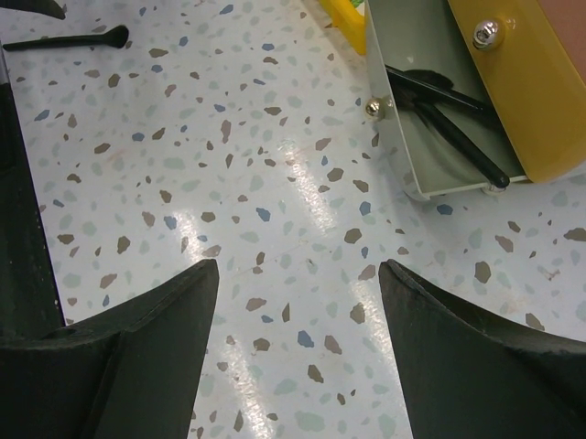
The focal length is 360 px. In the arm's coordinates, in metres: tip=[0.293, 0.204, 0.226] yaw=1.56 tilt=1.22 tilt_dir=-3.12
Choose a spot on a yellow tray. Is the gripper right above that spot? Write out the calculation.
Yellow tray: pixel (346, 18)
Going straight down, the gripper lands at: (317, 317)
Offset right in the picture ≈ 0.040 m
Offset up in the picture ≈ 0.308 m
Picture right, in the arm's axes = (cos(yaw), sin(yaw)) = (cos(1.56), sin(1.56)) = (0.011, 1.000)
Picture up, in the arm's axes = (-sin(yaw), cos(yaw)) = (-1.000, 0.011)
Move = offset right × picture right + offset up × picture up = 0.040 × (0.011, 1.000) + 0.308 × (-1.000, 0.011) = (-0.308, 0.043) m
New position = tip + move = (0.293, 0.204) + (-0.308, 0.043) = (-0.015, 0.247) m
Length of the move = √((-0.308)² + 0.043²) = 0.311 m
Lined up (within 0.02 m)? 0.311 ≥ 0.02, so no
